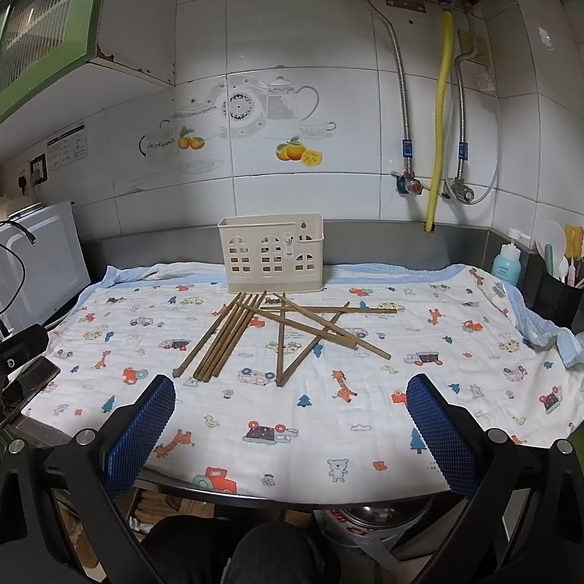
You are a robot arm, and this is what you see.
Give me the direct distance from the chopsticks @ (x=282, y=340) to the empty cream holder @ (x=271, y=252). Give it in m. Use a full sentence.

distance from the chopsticks @ (x=282, y=340) to the empty cream holder @ (x=271, y=252) is roughly 0.178 metres

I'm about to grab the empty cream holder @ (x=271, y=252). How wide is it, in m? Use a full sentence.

The empty cream holder @ (x=271, y=252) is approximately 0.191 metres in width.

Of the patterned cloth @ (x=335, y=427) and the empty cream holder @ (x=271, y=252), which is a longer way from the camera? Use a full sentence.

Looking at the patterned cloth @ (x=335, y=427) and the empty cream holder @ (x=271, y=252), the one further back is the empty cream holder.

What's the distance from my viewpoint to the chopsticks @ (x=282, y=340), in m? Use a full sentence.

From the viewpoint of this photo, the chopsticks @ (x=282, y=340) is 0.424 metres away.

